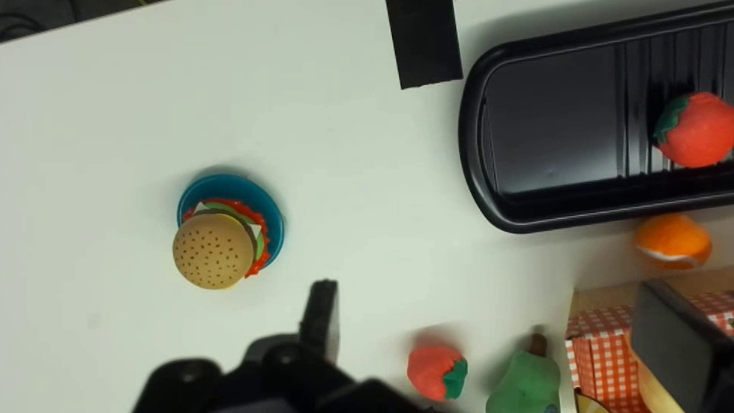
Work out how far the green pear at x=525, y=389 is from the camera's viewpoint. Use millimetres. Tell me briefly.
Somewhere near 490 mm.
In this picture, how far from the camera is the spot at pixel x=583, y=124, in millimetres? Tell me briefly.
Looks like 438 mm.
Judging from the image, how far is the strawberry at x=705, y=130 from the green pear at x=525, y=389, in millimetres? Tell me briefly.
I'd say 261 mm.
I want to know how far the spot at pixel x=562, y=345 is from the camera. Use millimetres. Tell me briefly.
Somewhere near 523 mm.
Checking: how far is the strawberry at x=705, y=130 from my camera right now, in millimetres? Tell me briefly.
About 387 mm.
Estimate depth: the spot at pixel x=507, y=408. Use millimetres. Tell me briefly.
Maybe 495 mm.
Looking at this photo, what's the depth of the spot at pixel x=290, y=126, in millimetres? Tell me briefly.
The depth is 470 mm.
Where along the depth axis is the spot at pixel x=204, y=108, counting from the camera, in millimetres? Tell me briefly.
That's 474 mm.
